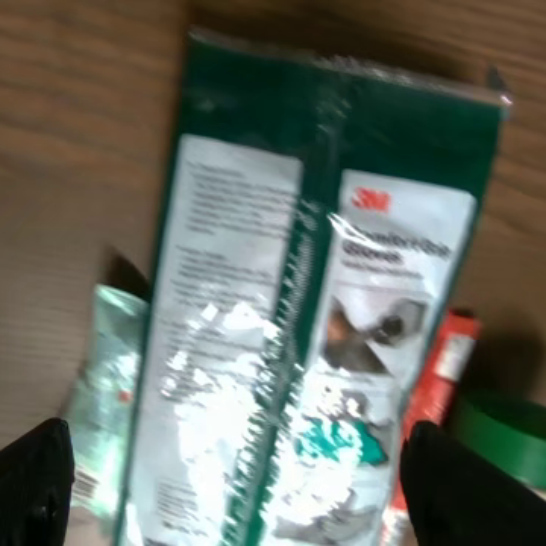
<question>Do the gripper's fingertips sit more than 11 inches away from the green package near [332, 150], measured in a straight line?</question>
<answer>No.</answer>
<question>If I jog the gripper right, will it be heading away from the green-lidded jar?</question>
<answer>No.</answer>
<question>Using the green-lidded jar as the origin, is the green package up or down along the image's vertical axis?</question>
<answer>Up.</answer>
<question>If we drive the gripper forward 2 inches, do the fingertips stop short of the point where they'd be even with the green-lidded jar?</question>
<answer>Yes.</answer>
